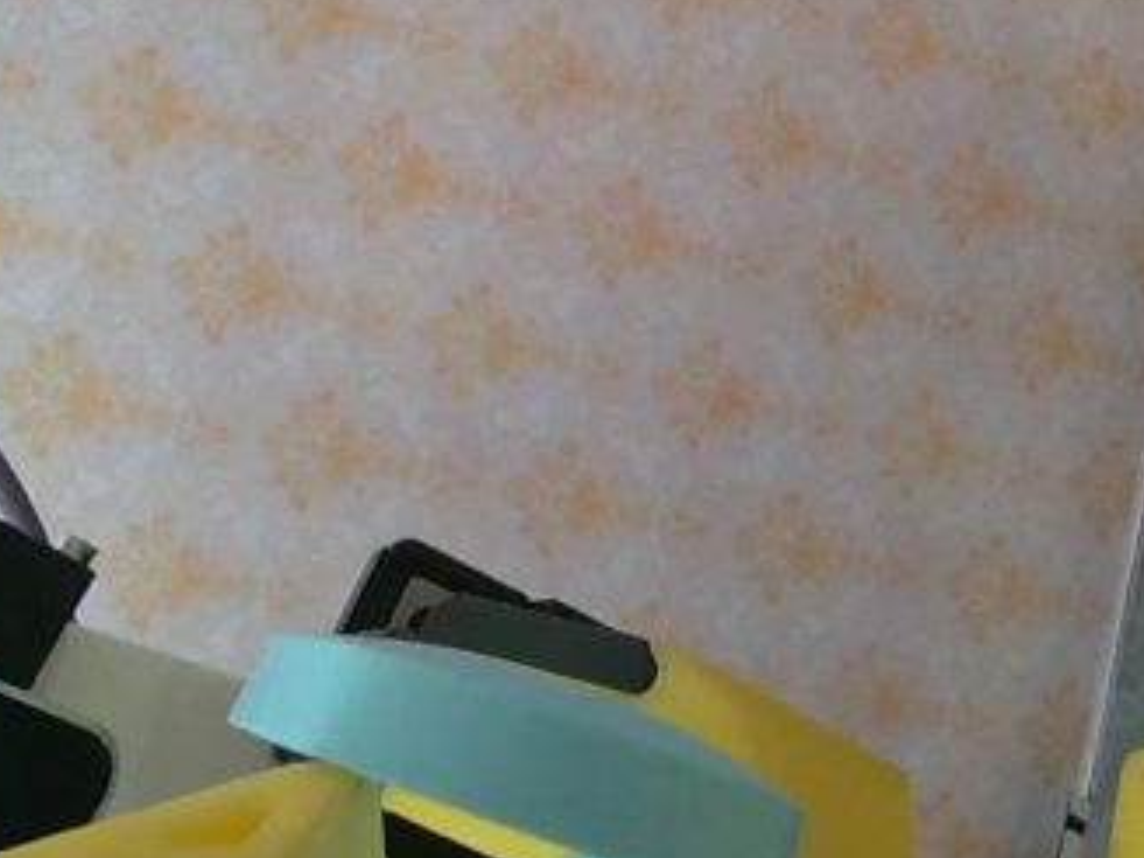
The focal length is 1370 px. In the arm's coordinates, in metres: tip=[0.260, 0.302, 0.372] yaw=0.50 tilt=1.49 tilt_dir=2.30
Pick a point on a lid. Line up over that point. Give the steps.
Lid: pixel (516, 747)
Where the gripper would land: (751, 815)
Error right in the image: about 0.001 m
Error up in the image: about 0.002 m
Image right, in the arm's axes = (cos(yaw), sin(yaw)) = (cos(0.50), sin(0.50)) = (0.878, 0.479)
Image up, in the arm's axes = (-sin(yaw), cos(yaw)) = (-0.479, 0.878)
Move = error right * image right + error up * image up = 0.001 * (0.878, 0.479) + 0.002 * (-0.479, 0.878) = (0.000, 0.002) m
Goal = tip + move = (0.260, 0.302) + (0.000, 0.002) = (0.260, 0.304) m
Distance to move = sqrt(0.000^2 + 0.002^2) = 0.002 m
Lined up to begin with (within 0.02 m)? 0.002 < 0.02, so yes
